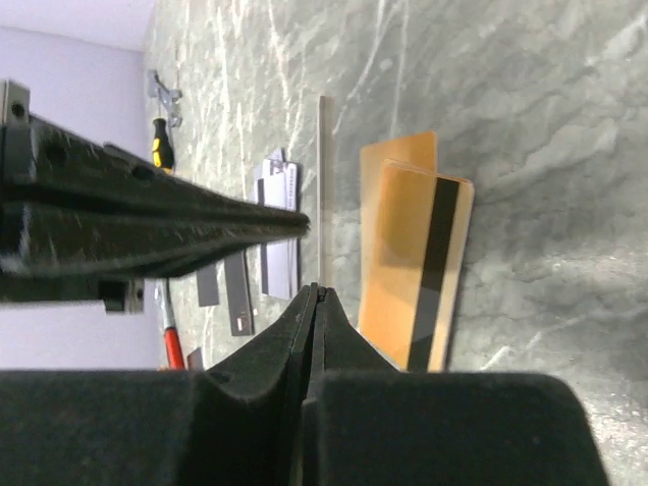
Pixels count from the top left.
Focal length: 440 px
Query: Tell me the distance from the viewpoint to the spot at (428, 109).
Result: 18.1cm
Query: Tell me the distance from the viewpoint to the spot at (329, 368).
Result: 8.0cm
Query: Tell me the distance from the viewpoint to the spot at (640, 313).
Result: 11.5cm
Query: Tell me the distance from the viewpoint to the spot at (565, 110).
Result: 13.0cm
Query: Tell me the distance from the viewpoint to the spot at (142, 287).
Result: 22.7cm
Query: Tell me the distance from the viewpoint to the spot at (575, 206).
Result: 12.9cm
